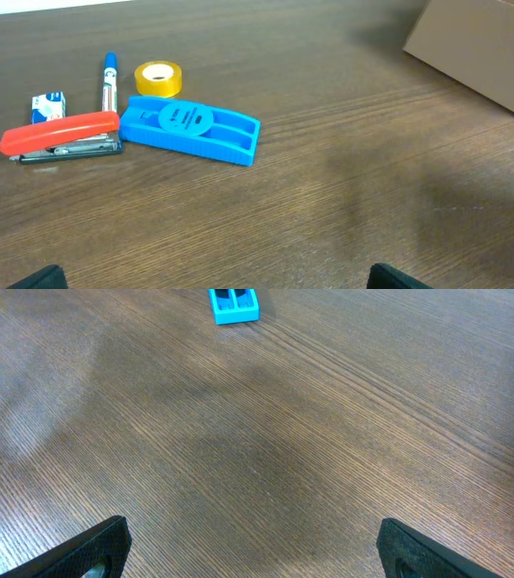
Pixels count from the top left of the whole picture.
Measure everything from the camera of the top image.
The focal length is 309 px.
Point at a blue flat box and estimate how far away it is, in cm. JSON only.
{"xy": [190, 130], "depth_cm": 29.0}
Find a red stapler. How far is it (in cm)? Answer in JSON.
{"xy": [60, 136], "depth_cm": 26.9}
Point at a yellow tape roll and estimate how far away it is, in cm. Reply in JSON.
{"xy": [158, 77], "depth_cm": 35.6}
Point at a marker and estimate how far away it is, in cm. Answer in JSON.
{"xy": [110, 81], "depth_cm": 35.4}
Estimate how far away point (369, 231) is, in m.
0.263
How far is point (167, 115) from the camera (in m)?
0.303
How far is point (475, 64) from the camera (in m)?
0.407
